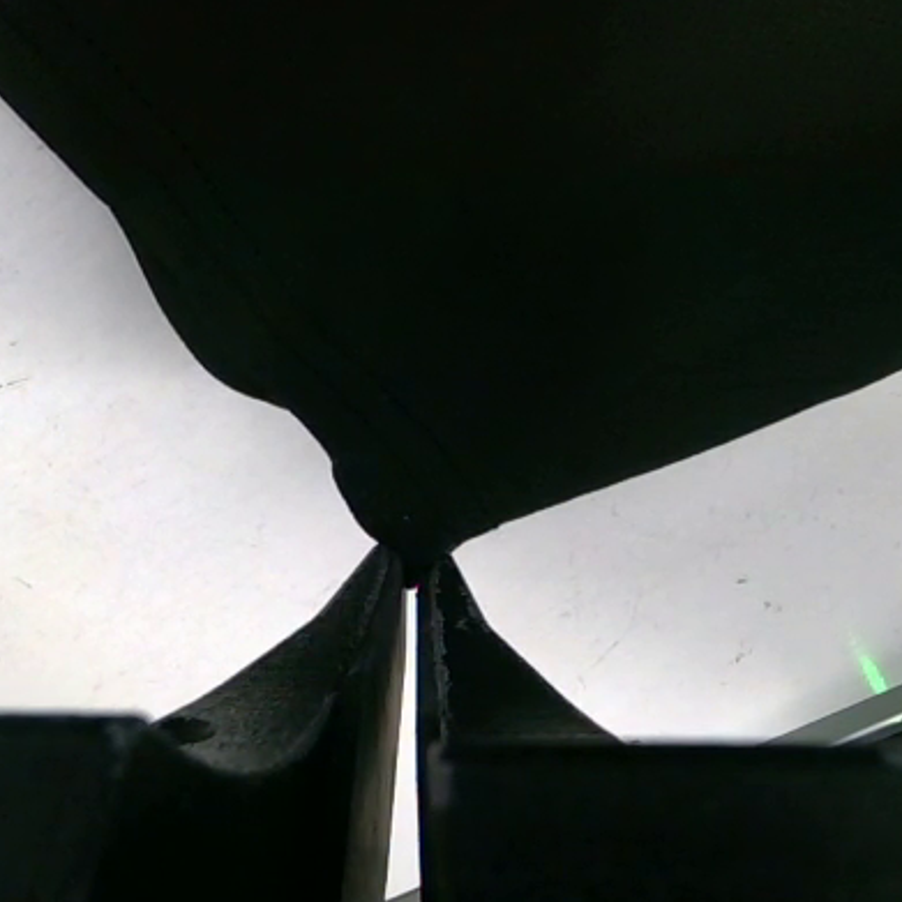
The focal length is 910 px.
Operator: Is the dark fabric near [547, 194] left or right of the gripper, and by how much? Give it in inches. A rough figure will do. Answer in JSON. Count right as positive.
Robot: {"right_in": 1}
Operator: how far forward must the claw go to be level with the dark fabric
Give it in inches. A rough figure will do. Answer in JSON.
Robot: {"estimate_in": 2}
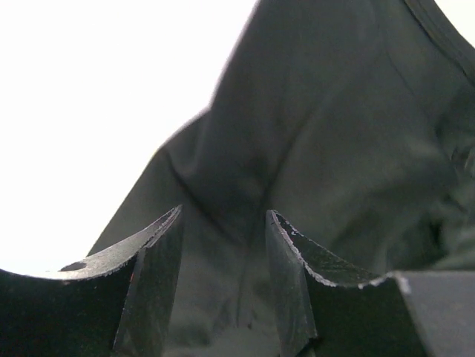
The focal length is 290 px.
Operator: how far forward must the claw go to be level with the dark fabric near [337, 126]
Give it in inches. A rough figure will do. Answer in JSON.
Robot: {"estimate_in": 2}
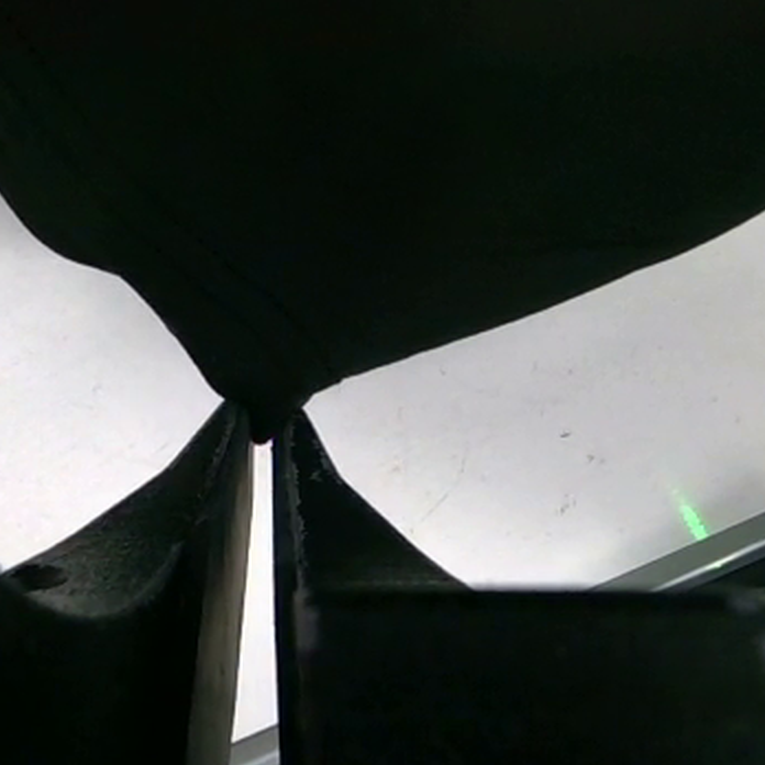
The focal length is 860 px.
Operator: how far forward must the claw go to be level with the dark fabric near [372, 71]
Give it in inches. A rough figure will do. Answer in JSON.
Robot: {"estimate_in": 2}
